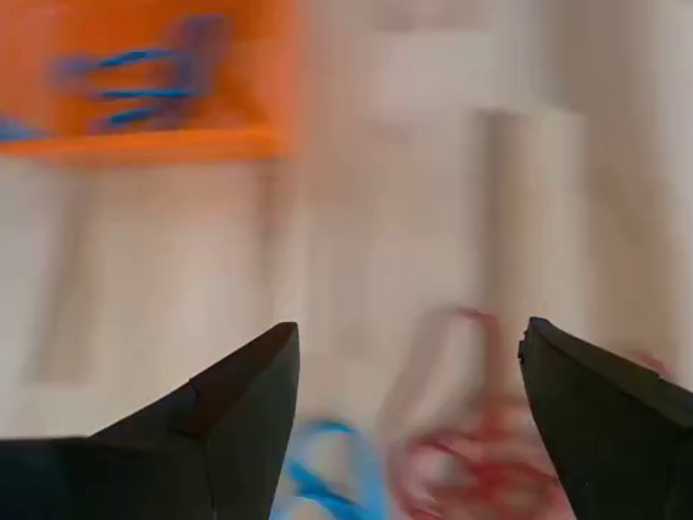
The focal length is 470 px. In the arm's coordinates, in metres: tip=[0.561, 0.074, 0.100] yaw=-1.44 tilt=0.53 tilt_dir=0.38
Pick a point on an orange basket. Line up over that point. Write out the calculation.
Orange basket: pixel (2, 42)
Spot straight below the gripper: (428, 338)
Gap right in the picture ≈ -0.194 m
Gap up in the picture ≈ 0.135 m
Picture right, in the arm's axes = (cos(yaw), sin(yaw)) = (cos(-1.44), sin(-1.44)) = (0.130, -0.991)
Picture up, in the arm's axes = (-sin(yaw), cos(yaw)) = (0.991, 0.130)
Move = gap right * picture right + gap up * picture up = -0.194 * (0.130, -0.991) + 0.135 * (0.991, 0.130) = (0.109, 0.210) m
Goal = tip + move = (0.561, 0.074) + (0.109, 0.210) = (0.670, 0.284) m
Distance to move = sqrt(0.109^2 + 0.210^2) = 0.237 m
Already lined up (within 0.02 m)? 0.237 >= 0.02, so no
